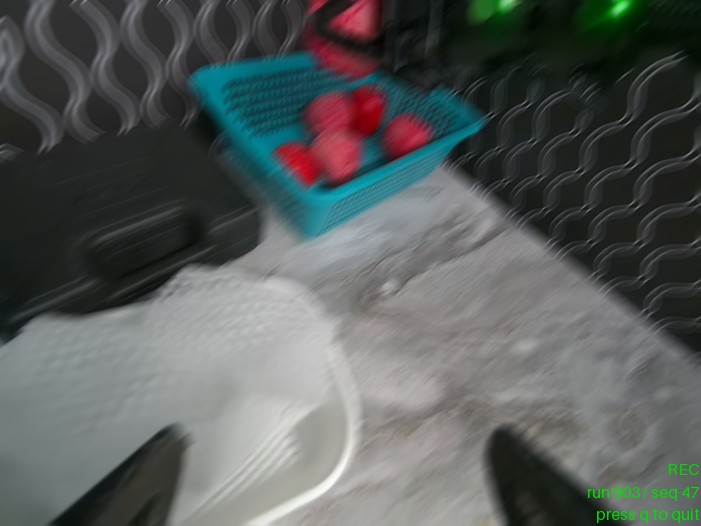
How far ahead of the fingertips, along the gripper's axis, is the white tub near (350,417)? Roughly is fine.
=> 10cm
